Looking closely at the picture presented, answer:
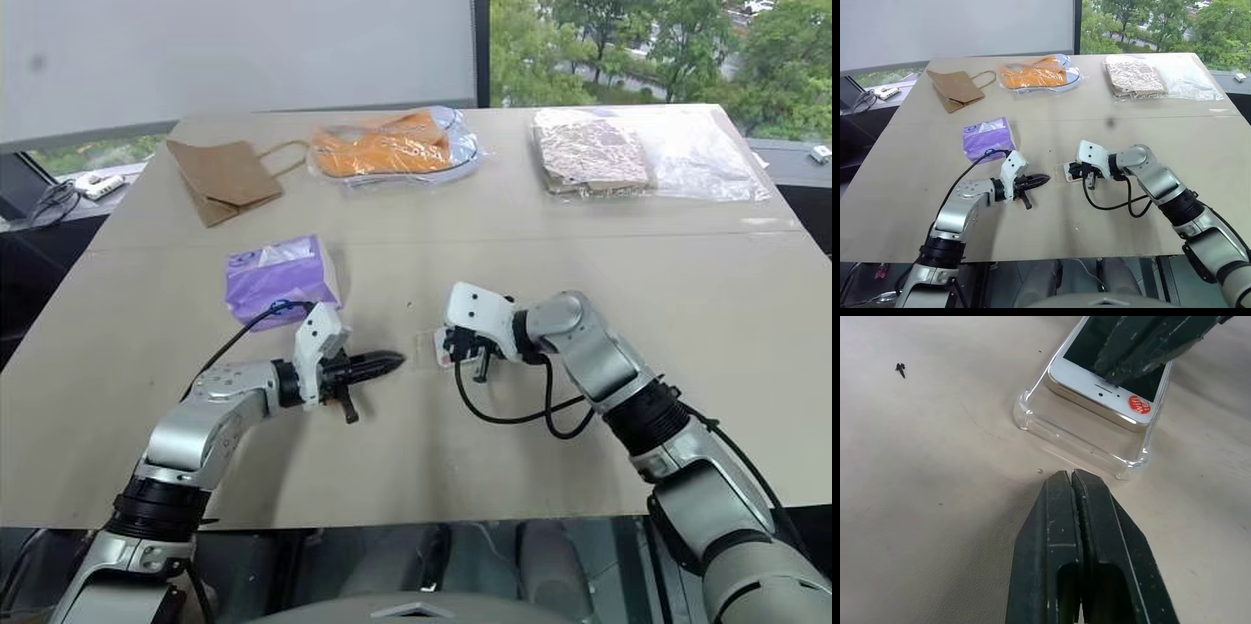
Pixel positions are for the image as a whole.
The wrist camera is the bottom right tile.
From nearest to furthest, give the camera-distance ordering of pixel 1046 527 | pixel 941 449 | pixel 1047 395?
pixel 1046 527
pixel 941 449
pixel 1047 395

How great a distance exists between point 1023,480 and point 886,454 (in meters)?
0.051

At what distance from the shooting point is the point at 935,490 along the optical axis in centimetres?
9.6

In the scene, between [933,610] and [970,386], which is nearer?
[933,610]

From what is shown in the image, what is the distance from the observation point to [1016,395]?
12.2 centimetres

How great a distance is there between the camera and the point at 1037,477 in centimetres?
10.7

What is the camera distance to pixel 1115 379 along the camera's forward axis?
0.122 meters

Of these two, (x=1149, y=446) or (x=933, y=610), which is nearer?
(x=933, y=610)

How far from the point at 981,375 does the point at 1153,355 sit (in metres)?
0.074

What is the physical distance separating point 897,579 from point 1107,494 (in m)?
0.067

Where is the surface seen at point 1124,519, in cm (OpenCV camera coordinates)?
(2.0, 1.3, 6.8)

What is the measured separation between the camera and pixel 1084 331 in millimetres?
137

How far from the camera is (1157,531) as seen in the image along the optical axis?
0.348 feet

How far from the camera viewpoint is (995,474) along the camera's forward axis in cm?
10.4

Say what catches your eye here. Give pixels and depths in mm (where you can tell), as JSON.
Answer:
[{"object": "white smartphone", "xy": [1097, 388], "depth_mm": 122}, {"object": "clear plastic phone case", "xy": [1076, 440]}]

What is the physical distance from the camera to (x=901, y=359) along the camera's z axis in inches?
4.71

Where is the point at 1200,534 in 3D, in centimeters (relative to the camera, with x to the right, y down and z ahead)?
(6.3, 2.6, 10.9)

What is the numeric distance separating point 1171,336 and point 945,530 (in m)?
0.108
